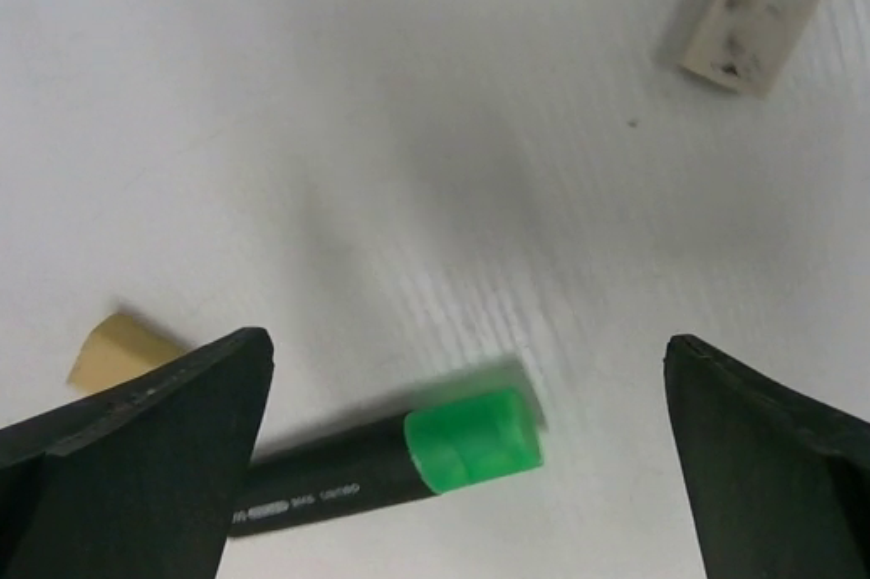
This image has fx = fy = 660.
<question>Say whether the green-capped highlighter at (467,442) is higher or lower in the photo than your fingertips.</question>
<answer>Lower.</answer>
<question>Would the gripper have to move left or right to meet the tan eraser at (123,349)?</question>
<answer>Left.</answer>
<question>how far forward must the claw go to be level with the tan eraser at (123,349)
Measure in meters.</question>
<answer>Around 0.014 m.</answer>
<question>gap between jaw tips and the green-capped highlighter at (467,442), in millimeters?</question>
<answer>Around 38 mm.</answer>
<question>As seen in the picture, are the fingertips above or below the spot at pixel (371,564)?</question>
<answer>Above.</answer>
